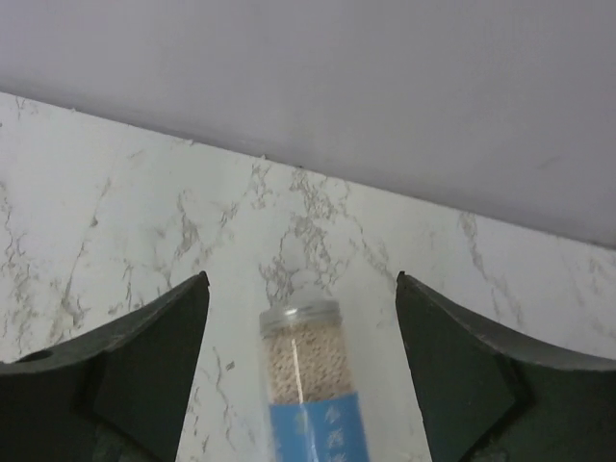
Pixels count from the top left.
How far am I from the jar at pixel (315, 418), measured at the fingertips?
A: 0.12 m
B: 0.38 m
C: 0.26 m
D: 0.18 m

A

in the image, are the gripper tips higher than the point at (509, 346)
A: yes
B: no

A

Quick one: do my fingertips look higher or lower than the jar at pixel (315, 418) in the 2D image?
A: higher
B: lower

A

